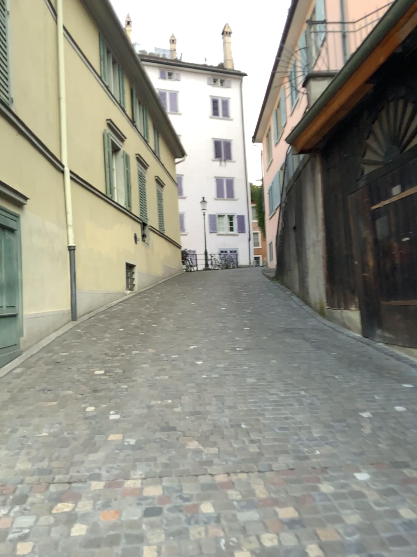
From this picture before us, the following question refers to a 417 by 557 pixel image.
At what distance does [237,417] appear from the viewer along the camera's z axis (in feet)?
12.2

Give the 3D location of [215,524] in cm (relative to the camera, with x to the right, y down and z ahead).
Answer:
(3, 123, 230)

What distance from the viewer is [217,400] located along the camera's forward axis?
4.13 m

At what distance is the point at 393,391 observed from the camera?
14.0ft

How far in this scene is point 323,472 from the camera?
279 cm

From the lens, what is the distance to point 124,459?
3.00 m

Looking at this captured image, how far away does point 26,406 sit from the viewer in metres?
3.98

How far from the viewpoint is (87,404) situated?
13.2 feet

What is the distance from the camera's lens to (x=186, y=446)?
3.19 metres

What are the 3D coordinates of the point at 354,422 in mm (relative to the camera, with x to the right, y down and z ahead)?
(1122, 1125, 3576)

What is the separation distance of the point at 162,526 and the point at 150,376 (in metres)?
2.63

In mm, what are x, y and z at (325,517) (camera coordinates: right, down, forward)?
(588, 1215, 2328)

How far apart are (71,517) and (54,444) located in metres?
0.95

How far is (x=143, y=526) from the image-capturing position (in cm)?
230
